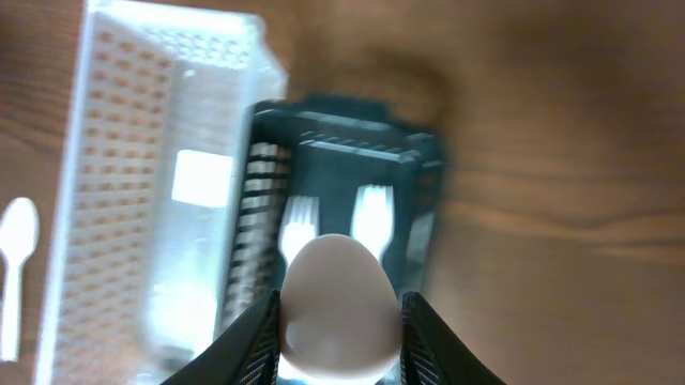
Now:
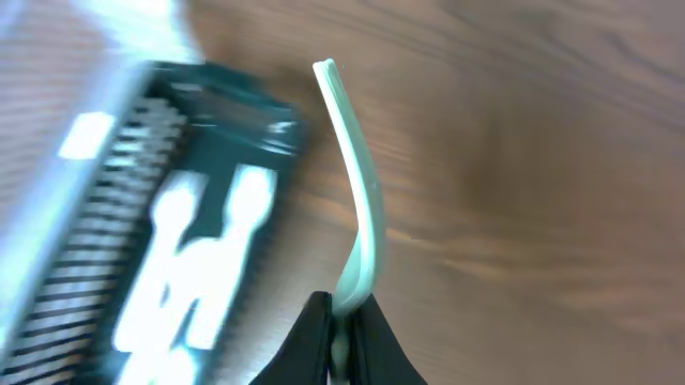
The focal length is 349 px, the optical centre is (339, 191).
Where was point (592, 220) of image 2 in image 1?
out of view
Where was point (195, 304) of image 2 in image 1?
hidden
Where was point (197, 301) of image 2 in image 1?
hidden
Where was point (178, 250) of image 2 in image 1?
hidden
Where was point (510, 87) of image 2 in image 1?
out of view
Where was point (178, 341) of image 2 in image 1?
hidden
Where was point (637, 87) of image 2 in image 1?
out of view
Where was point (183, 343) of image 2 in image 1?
hidden
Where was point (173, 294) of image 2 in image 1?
hidden
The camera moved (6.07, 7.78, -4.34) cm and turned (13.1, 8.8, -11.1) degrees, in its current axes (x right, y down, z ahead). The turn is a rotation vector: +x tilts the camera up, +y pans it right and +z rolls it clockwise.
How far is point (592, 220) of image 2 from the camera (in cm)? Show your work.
In image 1: out of view, so can't triangulate
Depth by eye ~ 32.0 cm
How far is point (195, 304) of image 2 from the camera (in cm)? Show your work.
In image 1: hidden, so can't triangulate
Depth by eye ~ 29.6 cm
